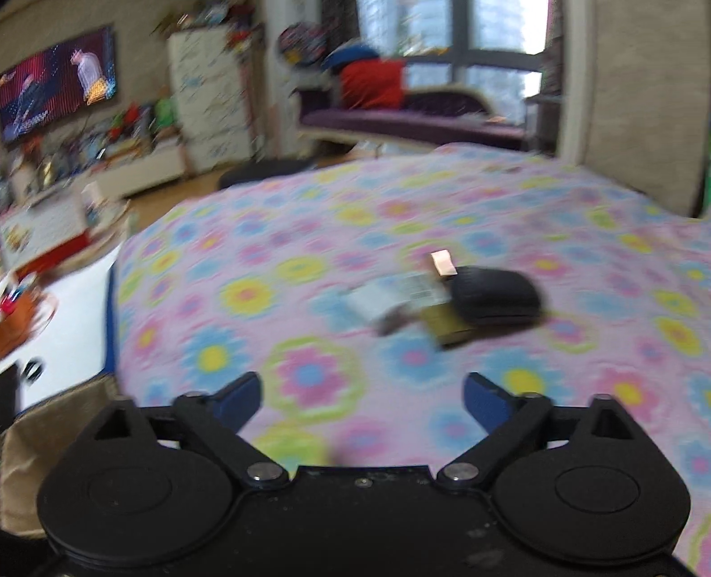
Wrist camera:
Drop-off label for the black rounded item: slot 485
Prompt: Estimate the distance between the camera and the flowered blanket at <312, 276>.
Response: 0.32 m.

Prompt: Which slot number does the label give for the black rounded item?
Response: The label gives slot 485.

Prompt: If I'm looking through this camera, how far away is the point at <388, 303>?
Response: 0.26 m.

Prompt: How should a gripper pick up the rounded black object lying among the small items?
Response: Grip it gently around its sides and lift it straight up without dragging the things beside it.

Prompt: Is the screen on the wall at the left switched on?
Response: Yes, it's showing a picture.

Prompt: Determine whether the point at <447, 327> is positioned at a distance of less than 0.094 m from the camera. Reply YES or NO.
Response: NO.

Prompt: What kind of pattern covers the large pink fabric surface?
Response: Colourful flowers

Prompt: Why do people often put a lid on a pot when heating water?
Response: A lid keeps heat in, so the water boils sooner.

